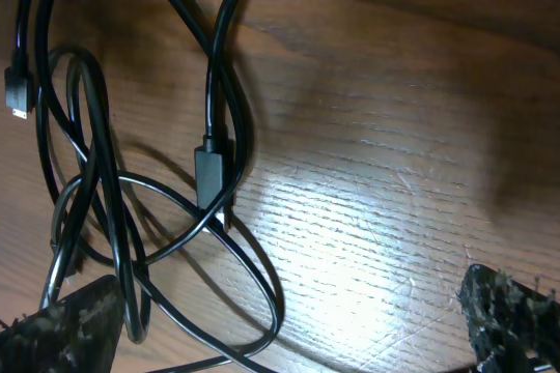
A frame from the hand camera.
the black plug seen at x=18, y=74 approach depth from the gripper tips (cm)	9.4
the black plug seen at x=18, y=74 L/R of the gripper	left
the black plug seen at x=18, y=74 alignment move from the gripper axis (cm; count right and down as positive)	(-12.7, -5.3)
